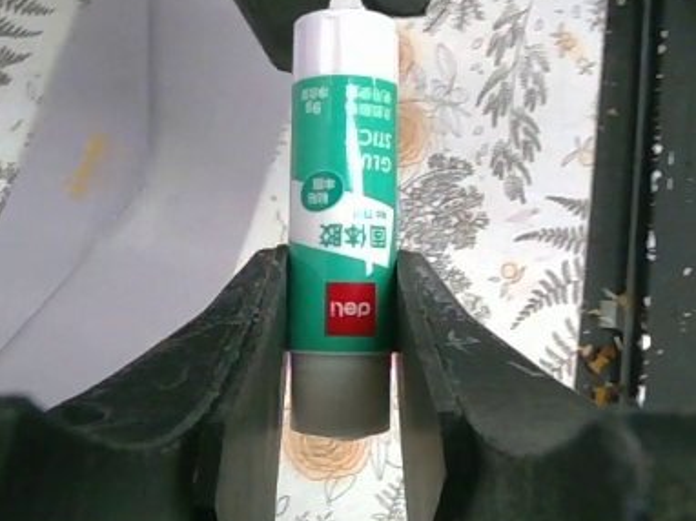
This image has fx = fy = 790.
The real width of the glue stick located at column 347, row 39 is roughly 0.7 inches.
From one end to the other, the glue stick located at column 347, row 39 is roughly 2.9 inches.
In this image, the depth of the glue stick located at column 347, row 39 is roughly 5.4 inches.
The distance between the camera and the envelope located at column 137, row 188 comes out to 14.5 inches.
